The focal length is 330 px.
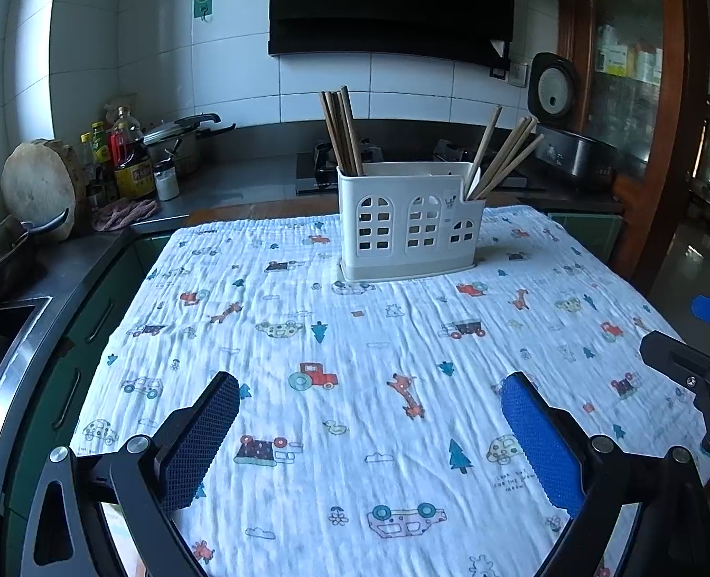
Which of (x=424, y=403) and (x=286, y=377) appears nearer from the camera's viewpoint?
(x=424, y=403)

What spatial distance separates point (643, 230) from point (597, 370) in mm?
954

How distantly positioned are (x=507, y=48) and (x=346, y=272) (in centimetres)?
118.5

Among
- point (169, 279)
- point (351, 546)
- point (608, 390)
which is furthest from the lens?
point (169, 279)

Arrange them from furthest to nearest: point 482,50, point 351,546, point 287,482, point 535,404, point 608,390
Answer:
point 482,50, point 608,390, point 287,482, point 351,546, point 535,404

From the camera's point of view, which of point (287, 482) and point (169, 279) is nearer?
point (287, 482)

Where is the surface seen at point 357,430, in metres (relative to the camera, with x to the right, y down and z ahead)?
(0.001, 0.118, 0.253)

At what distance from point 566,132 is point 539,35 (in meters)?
0.553

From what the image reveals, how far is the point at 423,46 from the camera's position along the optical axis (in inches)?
35.39

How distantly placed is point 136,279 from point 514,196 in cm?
102.1

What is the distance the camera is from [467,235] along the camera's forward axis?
42.1cm

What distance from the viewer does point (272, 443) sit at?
24.2 centimetres

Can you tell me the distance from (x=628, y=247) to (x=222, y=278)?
1273mm

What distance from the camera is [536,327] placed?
13.61 inches

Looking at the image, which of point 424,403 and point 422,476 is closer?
point 422,476

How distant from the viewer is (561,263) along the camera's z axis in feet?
1.545

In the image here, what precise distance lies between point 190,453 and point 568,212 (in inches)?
41.70

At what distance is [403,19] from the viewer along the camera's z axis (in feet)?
2.649

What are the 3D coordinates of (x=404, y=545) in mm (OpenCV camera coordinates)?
(31, 178, 171)

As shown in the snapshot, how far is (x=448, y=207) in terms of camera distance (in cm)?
38.5

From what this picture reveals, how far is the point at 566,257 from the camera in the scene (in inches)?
19.22

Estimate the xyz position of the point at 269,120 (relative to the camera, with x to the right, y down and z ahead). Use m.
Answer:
(-0.319, -0.609, 1.045)

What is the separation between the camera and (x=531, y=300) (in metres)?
0.384
